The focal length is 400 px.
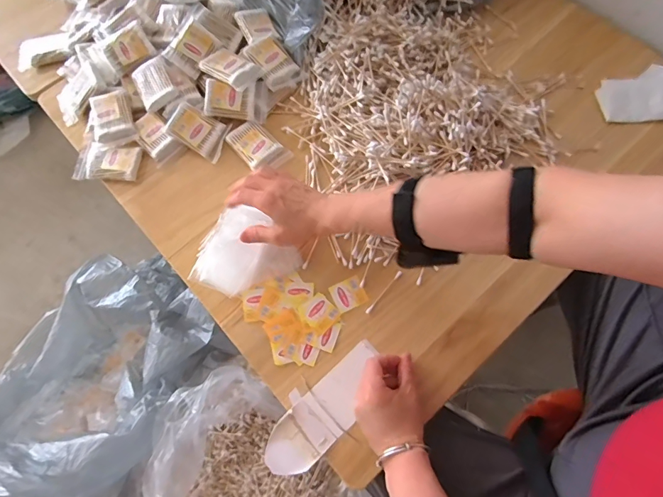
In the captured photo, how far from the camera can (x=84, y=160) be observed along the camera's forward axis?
0.575 m

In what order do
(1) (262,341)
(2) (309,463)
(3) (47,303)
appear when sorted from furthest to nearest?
(3) (47,303) > (1) (262,341) > (2) (309,463)

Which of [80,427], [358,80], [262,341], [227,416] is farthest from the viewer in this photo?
[80,427]

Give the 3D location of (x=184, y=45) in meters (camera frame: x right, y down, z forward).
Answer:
(-0.209, -0.289, 0.573)

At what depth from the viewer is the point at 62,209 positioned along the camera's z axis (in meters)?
1.105

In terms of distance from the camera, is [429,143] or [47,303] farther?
[47,303]

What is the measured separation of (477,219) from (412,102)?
24.2 cm

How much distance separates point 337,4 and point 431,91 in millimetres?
209

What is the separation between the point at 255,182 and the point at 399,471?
0.343m

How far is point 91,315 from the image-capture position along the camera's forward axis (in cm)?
89.5

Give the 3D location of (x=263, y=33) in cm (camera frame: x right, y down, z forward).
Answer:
(-10.1, -32.0, 59.9)

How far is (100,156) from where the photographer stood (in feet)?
1.885

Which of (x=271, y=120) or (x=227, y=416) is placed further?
(x=227, y=416)

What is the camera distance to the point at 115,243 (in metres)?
1.074

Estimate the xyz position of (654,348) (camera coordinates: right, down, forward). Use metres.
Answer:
(0.362, 0.112, 0.452)

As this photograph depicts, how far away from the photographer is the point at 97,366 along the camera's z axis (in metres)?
0.952

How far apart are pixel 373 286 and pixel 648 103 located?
1.406 feet

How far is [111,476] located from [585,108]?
99.0cm

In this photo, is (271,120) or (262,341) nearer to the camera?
(262,341)

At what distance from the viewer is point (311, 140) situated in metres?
0.571

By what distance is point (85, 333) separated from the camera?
0.902 metres

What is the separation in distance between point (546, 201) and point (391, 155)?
247 mm

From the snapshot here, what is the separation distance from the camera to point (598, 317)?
0.473 meters
